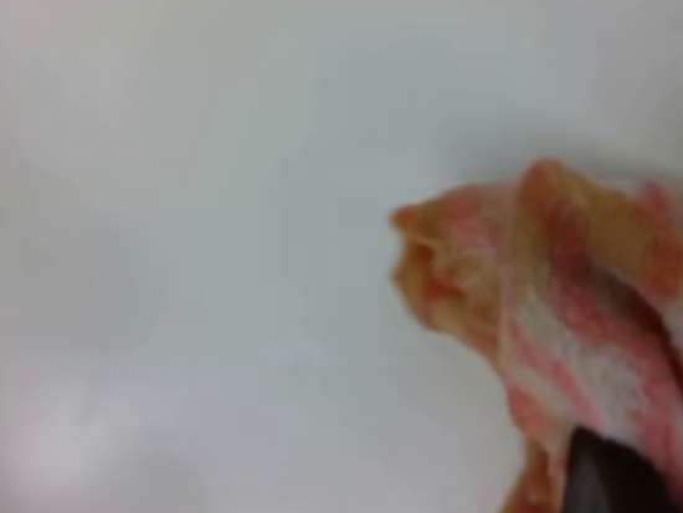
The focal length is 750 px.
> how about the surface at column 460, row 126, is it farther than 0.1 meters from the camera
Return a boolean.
True
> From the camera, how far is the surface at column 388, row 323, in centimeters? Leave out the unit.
18.2
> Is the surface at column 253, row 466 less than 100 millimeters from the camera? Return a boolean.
False
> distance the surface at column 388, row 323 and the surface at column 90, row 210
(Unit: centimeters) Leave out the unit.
10.2
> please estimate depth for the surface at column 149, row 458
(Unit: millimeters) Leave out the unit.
206
